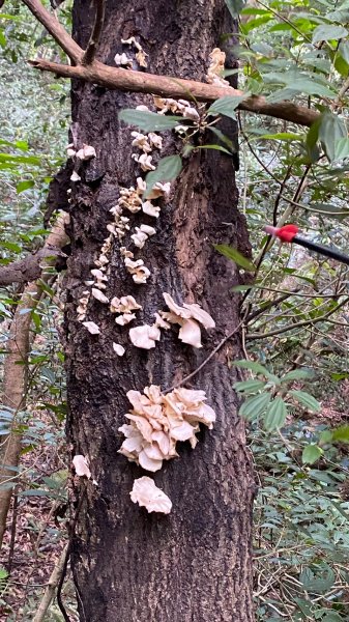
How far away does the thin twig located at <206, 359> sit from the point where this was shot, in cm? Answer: 163.3 centimetres.
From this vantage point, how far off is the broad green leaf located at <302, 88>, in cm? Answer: 129.0 centimetres.
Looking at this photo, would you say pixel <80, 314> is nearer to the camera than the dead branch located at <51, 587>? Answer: Yes.
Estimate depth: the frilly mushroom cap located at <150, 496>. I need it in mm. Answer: 1535 millimetres.
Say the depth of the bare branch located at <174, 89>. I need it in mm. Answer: 1431 millimetres.
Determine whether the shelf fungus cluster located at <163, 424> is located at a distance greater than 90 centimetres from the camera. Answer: Yes.
